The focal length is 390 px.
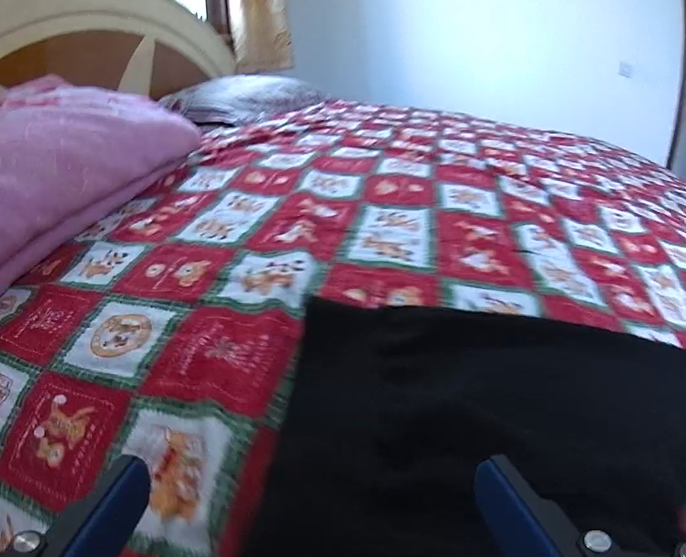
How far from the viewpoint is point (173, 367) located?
24.1cm

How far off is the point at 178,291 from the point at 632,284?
498mm

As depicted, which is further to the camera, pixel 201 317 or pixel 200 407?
pixel 201 317

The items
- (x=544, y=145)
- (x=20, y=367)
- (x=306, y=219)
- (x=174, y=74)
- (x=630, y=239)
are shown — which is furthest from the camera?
(x=174, y=74)

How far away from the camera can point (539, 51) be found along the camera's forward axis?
70.67 inches

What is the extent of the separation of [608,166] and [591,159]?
0.189 ft

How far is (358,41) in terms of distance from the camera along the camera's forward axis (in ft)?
6.581

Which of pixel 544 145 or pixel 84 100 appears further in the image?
pixel 544 145

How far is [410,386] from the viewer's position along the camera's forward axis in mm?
223

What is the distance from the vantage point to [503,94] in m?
1.991

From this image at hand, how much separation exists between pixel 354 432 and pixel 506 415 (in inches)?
3.62

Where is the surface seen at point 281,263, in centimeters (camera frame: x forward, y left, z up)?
(34.8, 5.5, 1.4)

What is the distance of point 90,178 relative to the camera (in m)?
0.419

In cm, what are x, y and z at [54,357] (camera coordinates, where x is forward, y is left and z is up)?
(24.5, 22.9, -5.4)

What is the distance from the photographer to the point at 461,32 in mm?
1861

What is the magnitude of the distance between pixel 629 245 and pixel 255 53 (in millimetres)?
1607

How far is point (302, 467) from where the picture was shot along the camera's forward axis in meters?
0.178

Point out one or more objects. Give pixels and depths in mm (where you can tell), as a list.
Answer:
- striped pillow (246,94): 1050 mm
- folded pink blanket (3,193): 298 mm
- pants (450,454): 183 mm
- cream headboard (22,20)
